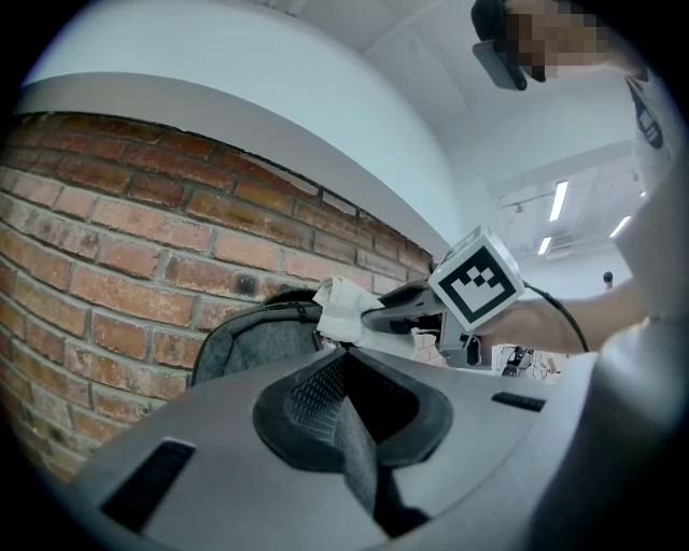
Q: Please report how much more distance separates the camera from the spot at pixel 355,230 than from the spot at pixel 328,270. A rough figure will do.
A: 3 inches
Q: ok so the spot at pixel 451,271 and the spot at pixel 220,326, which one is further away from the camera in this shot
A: the spot at pixel 220,326
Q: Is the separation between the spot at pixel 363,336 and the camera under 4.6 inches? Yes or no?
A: no
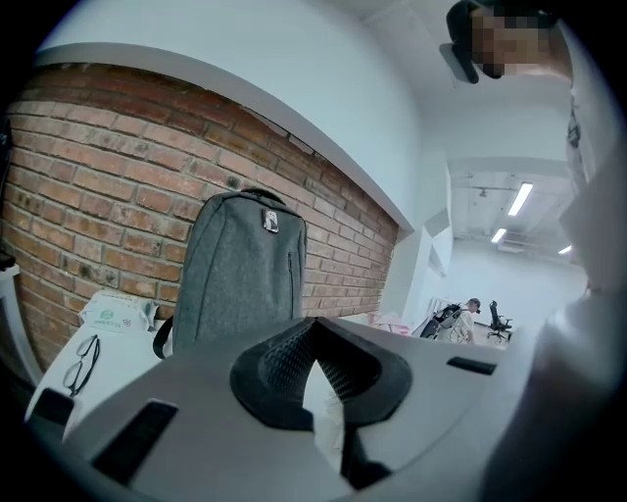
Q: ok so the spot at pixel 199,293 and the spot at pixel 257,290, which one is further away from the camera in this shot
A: the spot at pixel 257,290
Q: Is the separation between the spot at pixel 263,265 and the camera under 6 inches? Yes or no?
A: no
